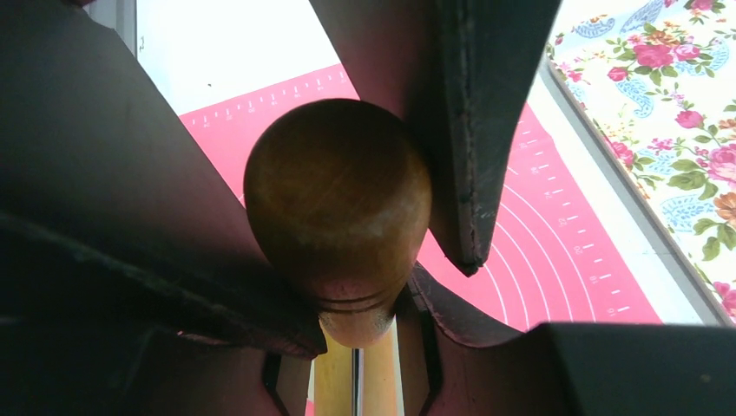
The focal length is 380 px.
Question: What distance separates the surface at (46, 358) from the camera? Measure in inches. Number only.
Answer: 1.2

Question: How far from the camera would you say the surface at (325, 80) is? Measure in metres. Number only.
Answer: 0.306

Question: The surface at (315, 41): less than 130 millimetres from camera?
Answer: Nope.

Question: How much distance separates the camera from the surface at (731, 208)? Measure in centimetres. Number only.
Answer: 22.1

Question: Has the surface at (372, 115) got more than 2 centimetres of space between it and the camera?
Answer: Yep.

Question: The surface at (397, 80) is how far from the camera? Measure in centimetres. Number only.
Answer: 5.0

